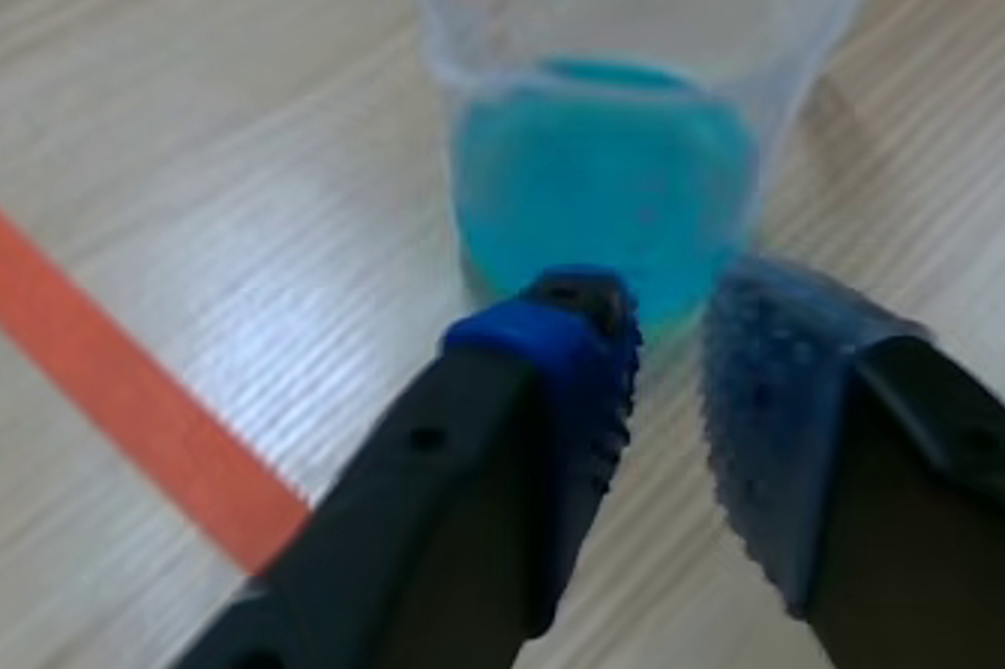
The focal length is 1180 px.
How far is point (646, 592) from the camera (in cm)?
24.6
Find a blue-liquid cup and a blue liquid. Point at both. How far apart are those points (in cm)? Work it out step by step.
Blue-liquid cup: pixel (637, 16), depth: about 31.4 cm
Blue liquid: pixel (622, 166), depth: about 24.7 cm
Offset in the image plane: about 4.6 cm
Depth offset = 31.4 - 24.7 = 6.7 cm
Distance = sqrt(offset in the image plane^2 + depth offset^2) = sqrt(4.6^2 + 6.7^2) = 8.1 cm
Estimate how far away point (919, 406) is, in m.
0.094
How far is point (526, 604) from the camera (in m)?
0.105
